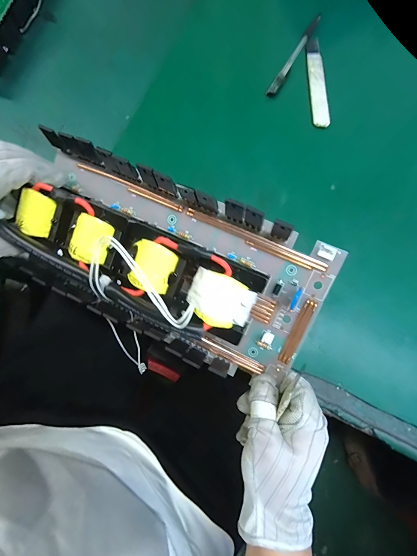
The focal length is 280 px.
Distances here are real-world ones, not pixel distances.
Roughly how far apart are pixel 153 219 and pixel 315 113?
0.272 metres

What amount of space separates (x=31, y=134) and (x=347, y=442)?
108.8 centimetres

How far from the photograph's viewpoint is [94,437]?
1.142 feet

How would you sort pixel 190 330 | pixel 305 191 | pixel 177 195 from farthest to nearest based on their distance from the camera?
pixel 305 191 > pixel 177 195 > pixel 190 330

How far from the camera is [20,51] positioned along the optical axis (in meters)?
0.396

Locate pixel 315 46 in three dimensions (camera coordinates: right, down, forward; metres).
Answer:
(0.149, -0.324, 0.391)

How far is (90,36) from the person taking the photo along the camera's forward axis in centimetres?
39.7

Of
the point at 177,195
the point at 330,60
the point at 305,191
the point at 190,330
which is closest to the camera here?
the point at 190,330

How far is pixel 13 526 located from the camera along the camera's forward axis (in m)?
0.194

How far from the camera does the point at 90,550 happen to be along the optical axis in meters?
0.206

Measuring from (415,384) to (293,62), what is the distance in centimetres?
43.1

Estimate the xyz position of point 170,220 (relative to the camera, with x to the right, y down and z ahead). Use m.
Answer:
(-0.034, -0.052, 0.255)

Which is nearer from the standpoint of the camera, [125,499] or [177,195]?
[177,195]

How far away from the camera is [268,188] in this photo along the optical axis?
1.129ft

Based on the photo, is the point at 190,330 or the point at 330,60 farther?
the point at 330,60

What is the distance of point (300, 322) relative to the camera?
0.235 meters

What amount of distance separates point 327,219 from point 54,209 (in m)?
0.297

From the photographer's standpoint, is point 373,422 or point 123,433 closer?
point 373,422

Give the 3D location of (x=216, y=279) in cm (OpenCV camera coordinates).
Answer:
(0.6, 0.1, 20.4)

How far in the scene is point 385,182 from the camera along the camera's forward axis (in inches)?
13.54

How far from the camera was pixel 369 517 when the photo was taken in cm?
81.8

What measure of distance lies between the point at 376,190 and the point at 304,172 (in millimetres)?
90

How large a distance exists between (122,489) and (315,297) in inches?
10.88
